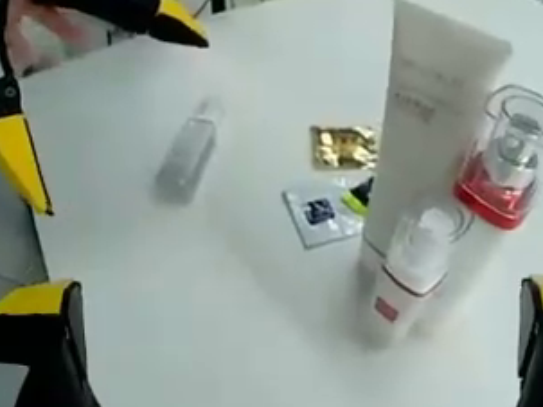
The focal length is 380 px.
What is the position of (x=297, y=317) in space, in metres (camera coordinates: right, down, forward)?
(0.016, 0.079, 0.254)

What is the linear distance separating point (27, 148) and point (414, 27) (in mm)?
187

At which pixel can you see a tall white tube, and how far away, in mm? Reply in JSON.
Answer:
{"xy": [428, 134], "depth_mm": 171}

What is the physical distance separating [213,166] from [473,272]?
247 millimetres

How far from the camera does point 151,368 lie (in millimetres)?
228

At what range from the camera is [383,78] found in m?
0.456

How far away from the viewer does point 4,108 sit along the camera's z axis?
0.476ft

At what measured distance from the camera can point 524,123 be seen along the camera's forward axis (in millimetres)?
125

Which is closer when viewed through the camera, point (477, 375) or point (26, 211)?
point (477, 375)

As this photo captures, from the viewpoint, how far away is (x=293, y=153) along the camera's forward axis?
0.364 meters

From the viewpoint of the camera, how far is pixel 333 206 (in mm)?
315

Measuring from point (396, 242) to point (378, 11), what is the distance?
1.962 feet

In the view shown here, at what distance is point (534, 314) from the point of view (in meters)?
0.082

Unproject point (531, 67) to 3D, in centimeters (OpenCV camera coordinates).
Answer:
(42.2, -19.9, 48.4)

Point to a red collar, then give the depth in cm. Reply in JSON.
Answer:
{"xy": [506, 161], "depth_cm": 13.8}

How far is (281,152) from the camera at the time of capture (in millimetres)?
365

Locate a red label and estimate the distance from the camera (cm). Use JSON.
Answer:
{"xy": [389, 310], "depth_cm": 19.6}

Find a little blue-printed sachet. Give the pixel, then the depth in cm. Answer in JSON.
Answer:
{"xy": [317, 217], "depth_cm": 30.8}

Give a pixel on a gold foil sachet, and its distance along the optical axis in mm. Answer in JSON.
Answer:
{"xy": [346, 146], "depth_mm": 366}

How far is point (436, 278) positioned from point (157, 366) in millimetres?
178

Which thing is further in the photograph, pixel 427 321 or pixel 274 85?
pixel 274 85

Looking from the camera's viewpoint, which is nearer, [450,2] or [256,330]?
[256,330]
